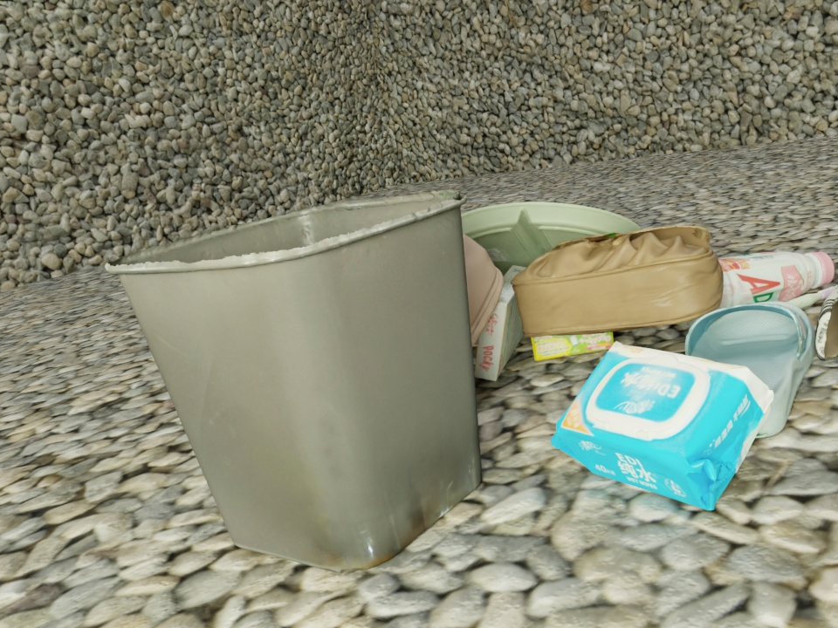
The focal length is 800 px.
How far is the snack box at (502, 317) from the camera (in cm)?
87.2
